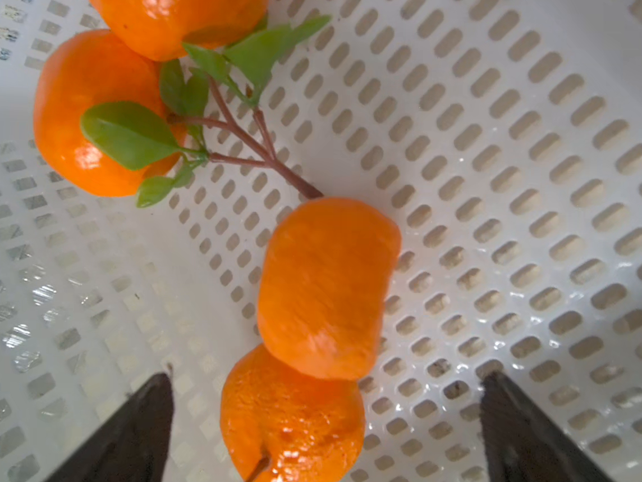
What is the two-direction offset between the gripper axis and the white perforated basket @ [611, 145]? Right: 9.3 centimetres, up: 4.4 centimetres
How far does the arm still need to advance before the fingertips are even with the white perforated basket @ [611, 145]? 5.5 centimetres
